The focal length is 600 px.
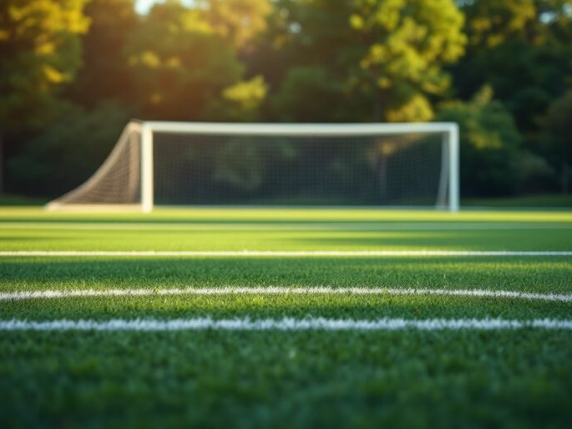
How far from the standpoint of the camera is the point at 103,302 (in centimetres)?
271

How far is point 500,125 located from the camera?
26.8m

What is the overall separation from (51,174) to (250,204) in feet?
32.3

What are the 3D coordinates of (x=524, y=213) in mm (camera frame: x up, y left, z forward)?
(34, -6409, 16214)

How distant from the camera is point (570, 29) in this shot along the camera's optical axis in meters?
33.8

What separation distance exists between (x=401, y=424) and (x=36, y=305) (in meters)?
1.92

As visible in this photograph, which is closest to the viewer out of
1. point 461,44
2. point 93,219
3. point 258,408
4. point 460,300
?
point 258,408

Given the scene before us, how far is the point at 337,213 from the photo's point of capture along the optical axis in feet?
56.2

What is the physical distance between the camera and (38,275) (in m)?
3.64

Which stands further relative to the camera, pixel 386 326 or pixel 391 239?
pixel 391 239

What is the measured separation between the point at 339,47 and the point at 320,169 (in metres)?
6.54

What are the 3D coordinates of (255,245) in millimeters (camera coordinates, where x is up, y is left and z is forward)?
(-311, 299, 6005)

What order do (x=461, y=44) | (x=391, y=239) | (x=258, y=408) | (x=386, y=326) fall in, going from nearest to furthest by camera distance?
1. (x=258, y=408)
2. (x=386, y=326)
3. (x=391, y=239)
4. (x=461, y=44)

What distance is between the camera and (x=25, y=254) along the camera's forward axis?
4963 millimetres

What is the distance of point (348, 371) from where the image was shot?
1637 mm

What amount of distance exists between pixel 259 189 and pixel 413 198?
717 centimetres

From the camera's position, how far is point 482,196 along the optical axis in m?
27.7

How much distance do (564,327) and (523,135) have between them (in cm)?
3309

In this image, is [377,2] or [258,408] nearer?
[258,408]

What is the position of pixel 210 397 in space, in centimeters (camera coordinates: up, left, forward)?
(-43, 18, 142)

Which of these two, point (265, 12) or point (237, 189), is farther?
point (265, 12)

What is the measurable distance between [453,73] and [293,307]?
114ft

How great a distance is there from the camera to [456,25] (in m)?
29.6
